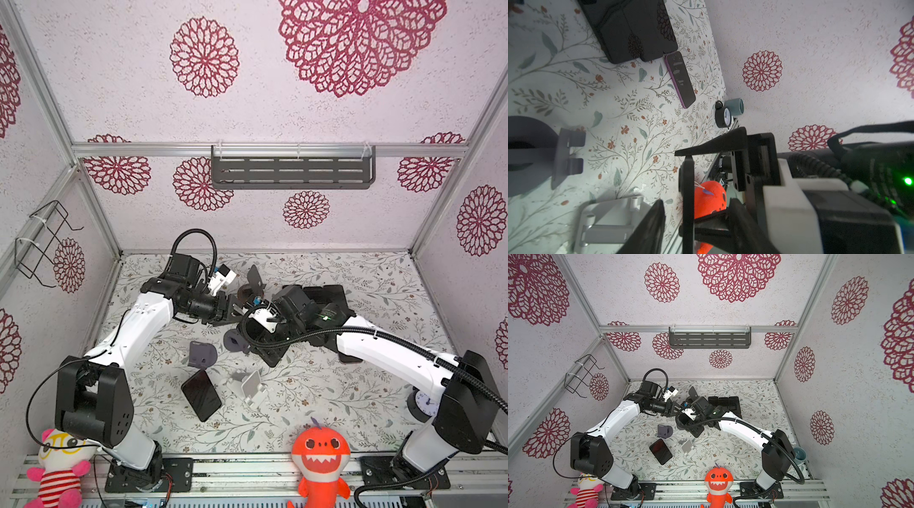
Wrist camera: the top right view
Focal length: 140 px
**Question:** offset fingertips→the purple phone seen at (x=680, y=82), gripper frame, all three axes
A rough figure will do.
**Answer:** You'd move 5cm to the left, 1cm up and 36cm forward.

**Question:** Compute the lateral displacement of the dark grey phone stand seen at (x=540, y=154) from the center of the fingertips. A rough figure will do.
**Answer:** Should be 19cm to the left.

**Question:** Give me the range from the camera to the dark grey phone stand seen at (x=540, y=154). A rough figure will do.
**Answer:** Roughly 17cm.

